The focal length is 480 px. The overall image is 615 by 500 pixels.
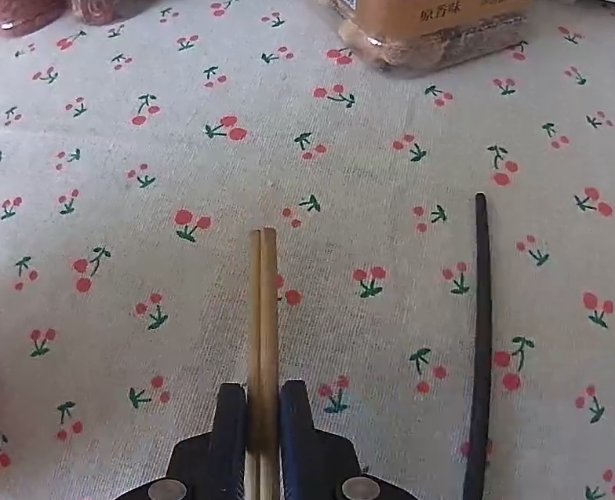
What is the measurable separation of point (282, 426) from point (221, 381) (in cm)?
4.6

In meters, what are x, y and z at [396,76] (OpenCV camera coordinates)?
(0.040, -0.075, 0.199)

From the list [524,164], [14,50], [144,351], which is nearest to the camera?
[144,351]

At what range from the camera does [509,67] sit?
20.1 cm

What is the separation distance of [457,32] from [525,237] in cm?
9.1

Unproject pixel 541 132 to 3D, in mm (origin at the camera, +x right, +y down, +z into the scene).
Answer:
(99, -50, 183)

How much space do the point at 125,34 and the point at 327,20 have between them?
0.105 metres

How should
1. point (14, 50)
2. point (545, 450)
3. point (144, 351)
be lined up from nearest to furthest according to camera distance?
point (545, 450)
point (144, 351)
point (14, 50)

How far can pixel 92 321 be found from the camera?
154mm

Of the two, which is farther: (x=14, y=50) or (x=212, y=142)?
(x=14, y=50)

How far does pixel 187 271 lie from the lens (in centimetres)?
16.2

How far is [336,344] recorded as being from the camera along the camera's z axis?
14.8 centimetres

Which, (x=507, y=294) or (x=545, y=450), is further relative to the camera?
(x=507, y=294)

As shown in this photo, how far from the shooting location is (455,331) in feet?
0.486

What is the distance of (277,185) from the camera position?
0.176 m

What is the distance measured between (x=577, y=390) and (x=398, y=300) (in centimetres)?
6.8

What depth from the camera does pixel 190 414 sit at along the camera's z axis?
13.9cm

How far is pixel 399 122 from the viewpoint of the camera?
18.7cm

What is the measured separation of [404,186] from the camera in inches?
6.83

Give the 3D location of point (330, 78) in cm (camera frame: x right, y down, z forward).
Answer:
(1.1, -7.4, 20.0)

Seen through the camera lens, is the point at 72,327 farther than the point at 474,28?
No

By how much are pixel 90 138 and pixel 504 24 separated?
19.3cm

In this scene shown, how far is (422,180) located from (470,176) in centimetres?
1.9
